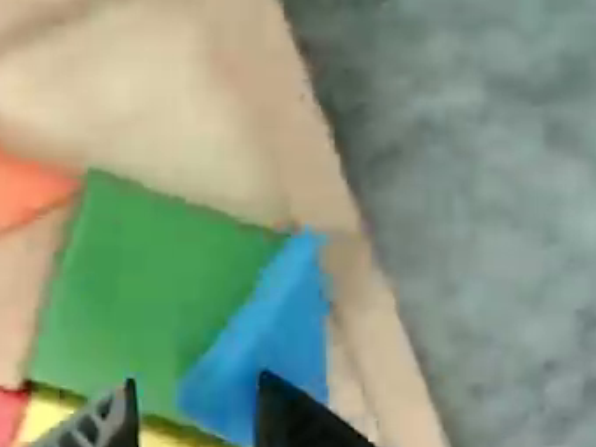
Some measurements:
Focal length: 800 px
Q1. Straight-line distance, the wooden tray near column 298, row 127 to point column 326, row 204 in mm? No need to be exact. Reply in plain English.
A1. roughly 13 millimetres

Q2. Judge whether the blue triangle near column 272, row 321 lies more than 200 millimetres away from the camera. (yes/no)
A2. No.

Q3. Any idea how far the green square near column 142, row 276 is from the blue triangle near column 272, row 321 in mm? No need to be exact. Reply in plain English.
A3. ~22 millimetres

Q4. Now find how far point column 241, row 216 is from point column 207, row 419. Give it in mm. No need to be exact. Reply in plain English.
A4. The distance is about 34 millimetres.

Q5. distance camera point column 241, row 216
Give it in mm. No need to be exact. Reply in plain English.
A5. 131 millimetres.

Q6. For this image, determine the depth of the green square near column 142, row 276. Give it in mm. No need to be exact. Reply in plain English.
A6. Close to 127 millimetres.

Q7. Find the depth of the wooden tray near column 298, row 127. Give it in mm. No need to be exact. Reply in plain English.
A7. It's roughly 122 millimetres from the lens.

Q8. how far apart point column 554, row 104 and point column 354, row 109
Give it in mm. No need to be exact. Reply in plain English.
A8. That's roughly 31 millimetres.

